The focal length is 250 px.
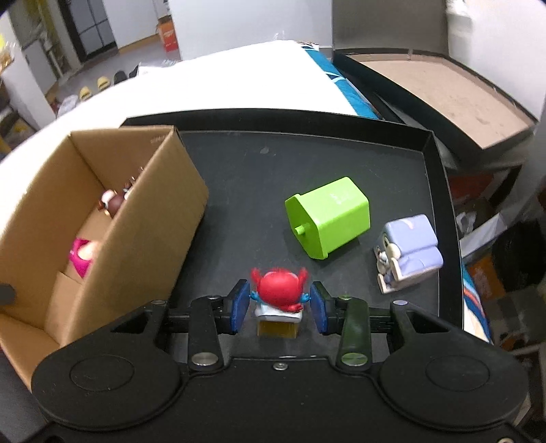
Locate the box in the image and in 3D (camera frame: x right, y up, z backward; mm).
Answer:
(150, 218), at (-82, 4, -146)

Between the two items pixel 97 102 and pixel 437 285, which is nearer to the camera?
pixel 437 285

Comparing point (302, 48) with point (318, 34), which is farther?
point (318, 34)

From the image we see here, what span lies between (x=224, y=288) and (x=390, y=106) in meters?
0.373

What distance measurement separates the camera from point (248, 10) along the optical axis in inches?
39.11

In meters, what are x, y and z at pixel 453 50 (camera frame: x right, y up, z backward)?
(0.527, 0.531, -0.496)

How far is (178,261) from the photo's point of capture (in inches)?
7.13

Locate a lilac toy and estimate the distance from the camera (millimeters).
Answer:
(408, 252), 165 millimeters

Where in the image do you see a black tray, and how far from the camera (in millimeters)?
[432, 164], 238 millimeters

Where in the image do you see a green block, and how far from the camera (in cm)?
(329,218), 17.4 cm

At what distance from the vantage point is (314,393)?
0.151ft

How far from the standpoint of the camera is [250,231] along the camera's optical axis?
22.7 cm

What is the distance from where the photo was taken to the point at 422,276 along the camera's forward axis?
0.549 ft

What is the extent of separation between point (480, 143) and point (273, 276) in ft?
1.311

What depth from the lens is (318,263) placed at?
0.208 meters

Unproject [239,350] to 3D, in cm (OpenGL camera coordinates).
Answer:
(-3.1, -9.5, -17.4)

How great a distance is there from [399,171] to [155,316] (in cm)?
26.1

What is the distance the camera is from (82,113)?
0.389 m

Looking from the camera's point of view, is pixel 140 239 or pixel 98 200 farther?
pixel 98 200

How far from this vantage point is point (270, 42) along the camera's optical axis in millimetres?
454

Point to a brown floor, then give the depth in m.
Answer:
[440, 89], 0.400 m

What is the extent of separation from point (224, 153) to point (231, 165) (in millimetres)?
23
